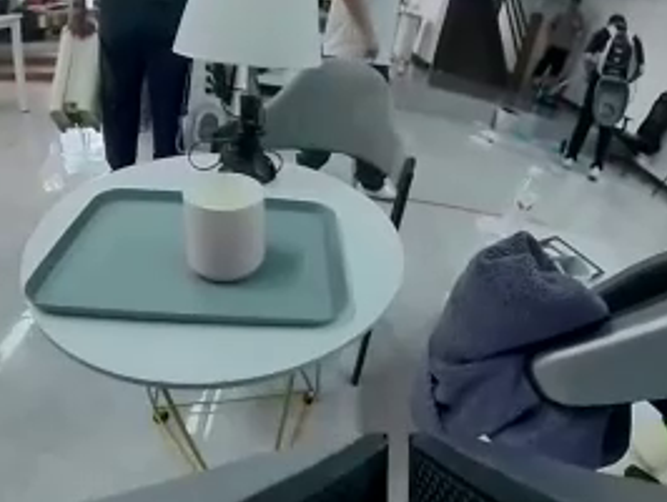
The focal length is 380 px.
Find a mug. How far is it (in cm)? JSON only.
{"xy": [224, 229], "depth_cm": 34.5}
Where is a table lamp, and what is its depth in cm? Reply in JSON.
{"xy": [252, 16], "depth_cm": 40.4}
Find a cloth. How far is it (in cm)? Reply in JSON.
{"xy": [507, 342], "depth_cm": 14.6}
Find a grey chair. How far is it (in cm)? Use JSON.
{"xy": [337, 111], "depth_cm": 102.1}
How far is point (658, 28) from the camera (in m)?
3.69
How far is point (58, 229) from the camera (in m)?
0.38
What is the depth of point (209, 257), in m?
0.36
